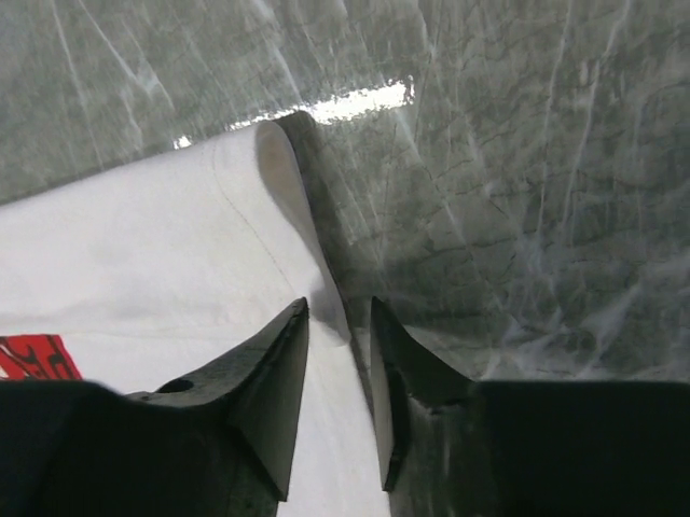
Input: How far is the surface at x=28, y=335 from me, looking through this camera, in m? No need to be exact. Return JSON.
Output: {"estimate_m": 0.29}
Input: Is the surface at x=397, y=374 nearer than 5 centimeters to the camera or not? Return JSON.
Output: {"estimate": false}
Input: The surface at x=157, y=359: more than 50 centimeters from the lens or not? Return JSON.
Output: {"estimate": false}
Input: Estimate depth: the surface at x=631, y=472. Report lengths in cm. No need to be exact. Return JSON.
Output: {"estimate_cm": 3}
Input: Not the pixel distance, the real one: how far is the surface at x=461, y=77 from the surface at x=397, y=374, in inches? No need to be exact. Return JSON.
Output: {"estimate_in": 3}
